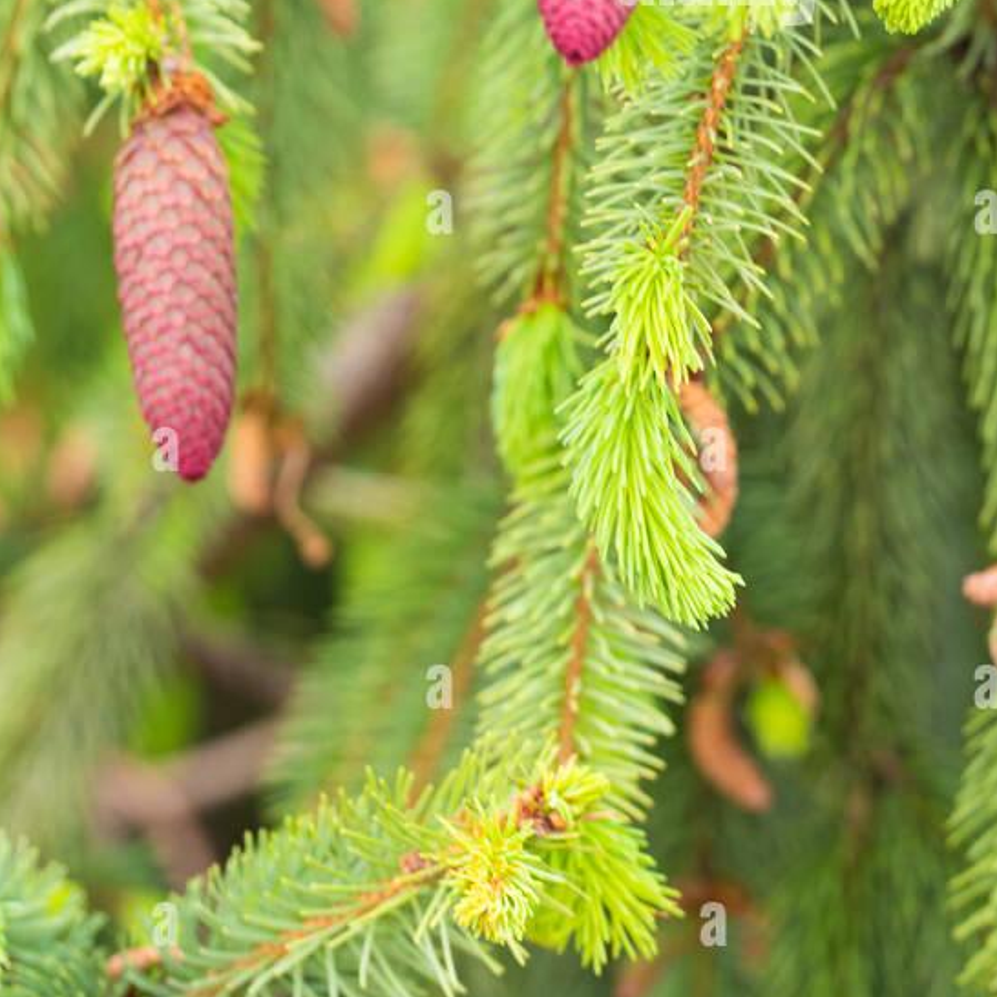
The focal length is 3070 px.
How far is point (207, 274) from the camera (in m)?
0.535
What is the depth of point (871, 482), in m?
0.711
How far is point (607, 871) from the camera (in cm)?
52.5
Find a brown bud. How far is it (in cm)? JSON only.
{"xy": [711, 457], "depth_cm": 52.7}
